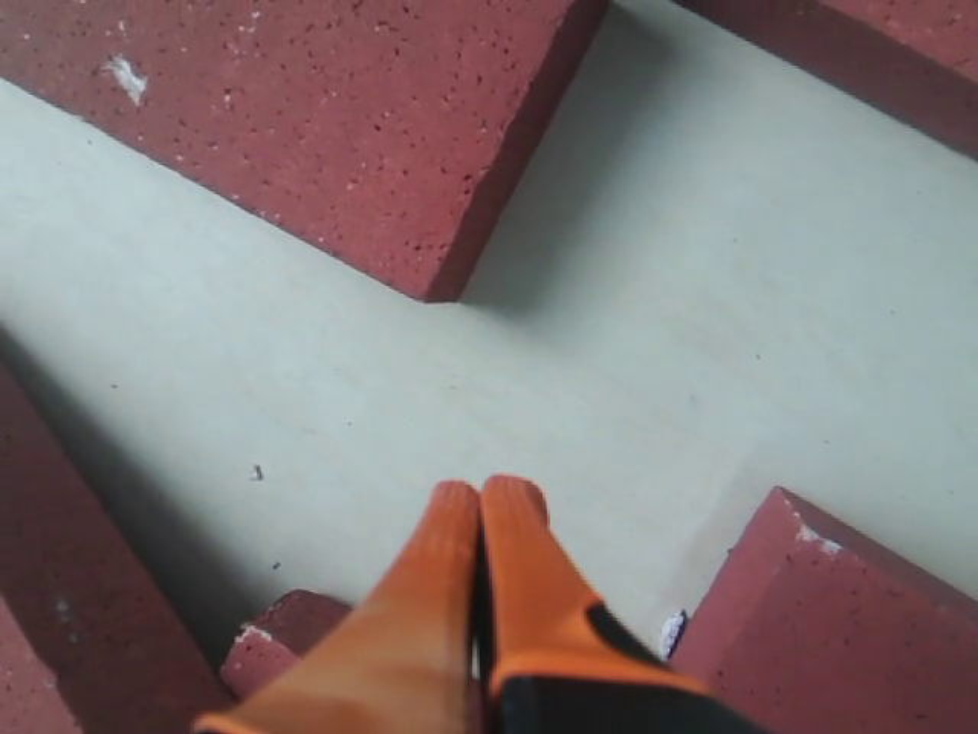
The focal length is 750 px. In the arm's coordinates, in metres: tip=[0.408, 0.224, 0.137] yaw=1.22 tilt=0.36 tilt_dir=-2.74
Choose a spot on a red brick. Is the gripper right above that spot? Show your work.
Red brick: at (100, 658)
Going straight down, the gripper lands at: (584, 387)
Offset right in the image ~ -0.132 m
Offset up in the image ~ -0.076 m
Image right, in the arm's axes = (cos(yaw), sin(yaw)) = (cos(1.22), sin(1.22)) = (0.344, 0.939)
Image up, in the arm's axes = (-sin(yaw), cos(yaw)) = (-0.939, 0.344)
Move = offset right * image right + offset up * image up = -0.132 * (0.344, 0.939) + (-0.076) * (-0.939, 0.344) = (0.026, -0.150) m
New position = tip + move = (0.408, 0.224) + (0.026, -0.150) = (0.434, 0.074) m
Length of the move = sqrt(0.026**2 + (-0.150)**2) = 0.152 m
Lined up (within 0.02 m)? 0.152 >= 0.02, so no
